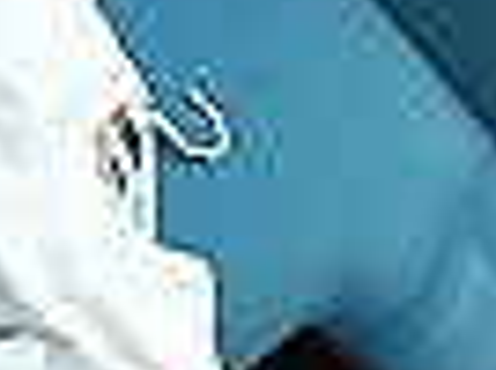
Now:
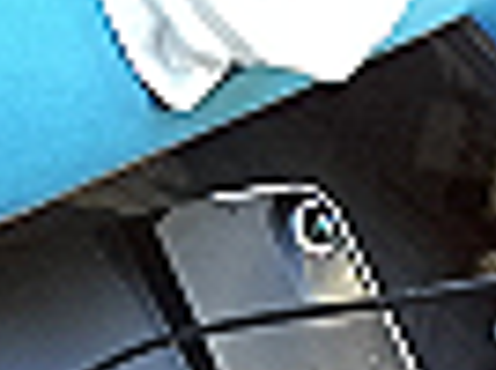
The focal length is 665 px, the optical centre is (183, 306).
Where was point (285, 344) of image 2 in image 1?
out of view
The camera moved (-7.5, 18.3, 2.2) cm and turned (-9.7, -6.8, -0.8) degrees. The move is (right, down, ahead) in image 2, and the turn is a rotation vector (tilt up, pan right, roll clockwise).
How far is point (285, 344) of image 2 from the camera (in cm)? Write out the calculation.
In image 1: out of view, so can't triangulate
Depth by eye ≈ 63.5 cm
